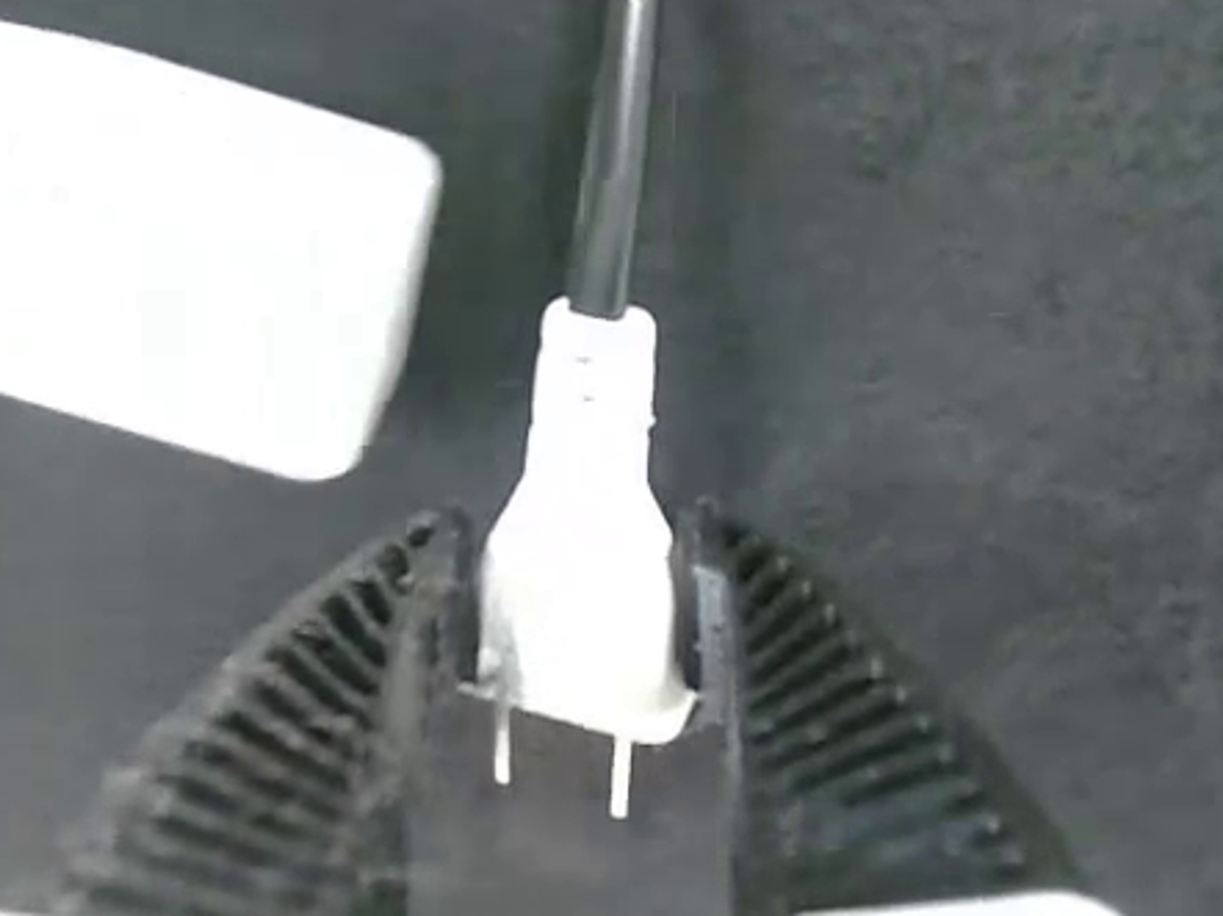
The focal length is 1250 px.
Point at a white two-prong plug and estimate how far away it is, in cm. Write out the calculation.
Pixel: (576, 565)
Edges: (546, 310), (589, 728)
Size in pixels = sqrt((589 - 546)**2 + (728 - 310)**2) = 420 px
True size ~ 4.0 cm
Distance from the camera = focal length * true size / size in pixels = 1250 * 4.0 / 420 = 11.9 cm
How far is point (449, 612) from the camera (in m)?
0.11
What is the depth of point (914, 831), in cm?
8.7
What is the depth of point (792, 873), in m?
0.09
